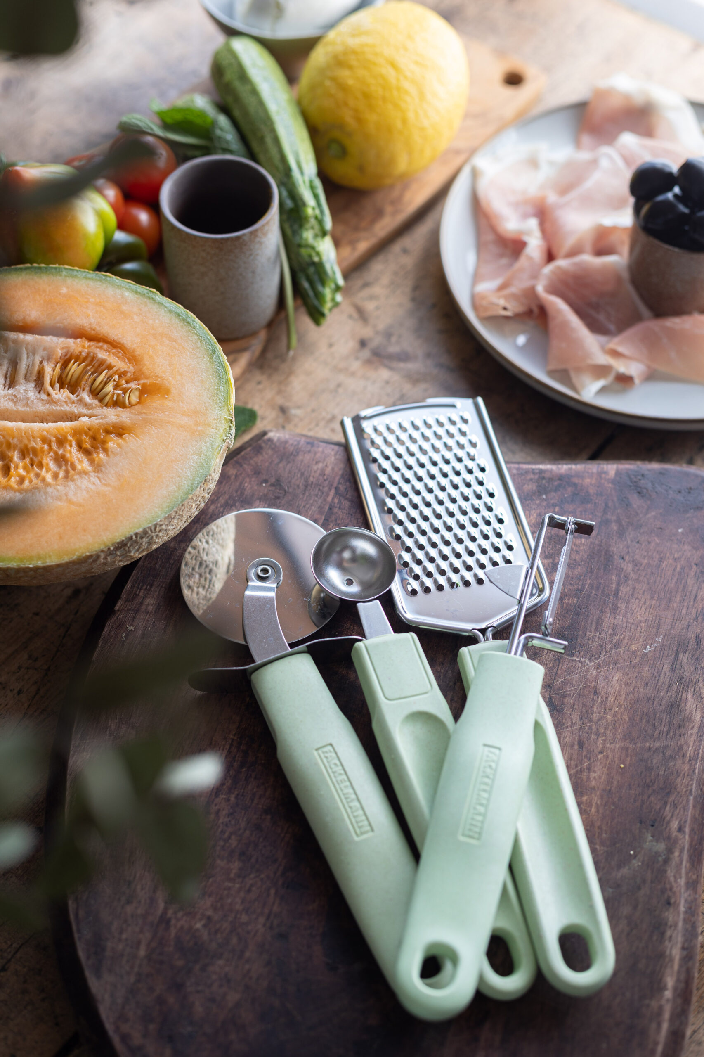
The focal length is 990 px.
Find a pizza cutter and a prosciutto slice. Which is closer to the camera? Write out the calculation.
Pizza cutter: at (299, 704), depth ≈ 36.2 cm
Prosciutto slice: at (590, 319), depth ≈ 52.6 cm
Depths: 36.2 < 52.6
Closer: pizza cutter
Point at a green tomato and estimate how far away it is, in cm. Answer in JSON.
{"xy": [61, 235], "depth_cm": 45.5}
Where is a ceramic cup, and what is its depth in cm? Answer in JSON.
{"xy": [222, 243], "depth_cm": 46.4}
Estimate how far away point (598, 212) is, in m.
0.551
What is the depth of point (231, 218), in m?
0.510
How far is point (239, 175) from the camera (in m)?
0.494
